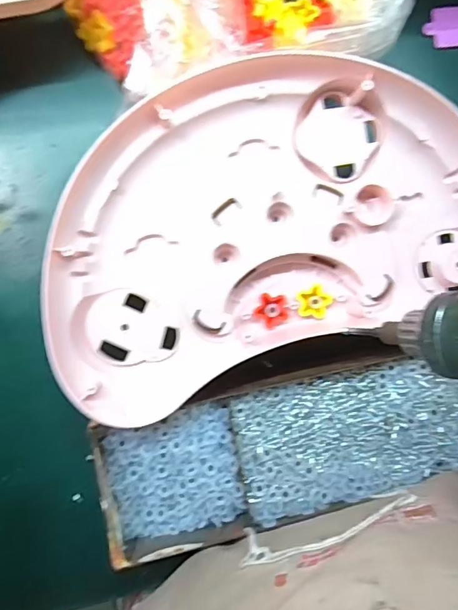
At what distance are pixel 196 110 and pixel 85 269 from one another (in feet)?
0.45

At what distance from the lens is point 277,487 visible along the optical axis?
346 mm

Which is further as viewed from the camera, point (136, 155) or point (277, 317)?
point (277, 317)

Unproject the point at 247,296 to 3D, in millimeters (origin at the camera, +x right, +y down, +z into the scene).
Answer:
(15, -7, 361)

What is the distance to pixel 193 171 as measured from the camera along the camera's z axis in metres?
0.34

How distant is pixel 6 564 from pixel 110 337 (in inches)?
8.29

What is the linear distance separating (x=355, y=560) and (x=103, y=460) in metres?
0.20

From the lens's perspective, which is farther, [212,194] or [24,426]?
[24,426]

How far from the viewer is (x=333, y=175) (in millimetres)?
348

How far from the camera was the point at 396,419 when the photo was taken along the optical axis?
1.181 ft

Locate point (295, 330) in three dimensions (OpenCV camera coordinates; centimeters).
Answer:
(5.2, 2.0, 36.6)

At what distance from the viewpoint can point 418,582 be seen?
20.6 centimetres

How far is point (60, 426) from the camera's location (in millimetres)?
375

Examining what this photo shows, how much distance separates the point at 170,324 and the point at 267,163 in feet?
0.46

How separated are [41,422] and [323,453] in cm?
22.0

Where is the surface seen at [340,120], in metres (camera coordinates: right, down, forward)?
(0.085, -0.140, 0.348)

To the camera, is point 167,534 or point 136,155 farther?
point 167,534

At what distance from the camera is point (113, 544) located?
0.33 meters

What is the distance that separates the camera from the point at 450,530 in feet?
0.76

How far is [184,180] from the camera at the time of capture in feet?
1.10

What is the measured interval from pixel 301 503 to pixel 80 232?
0.25m
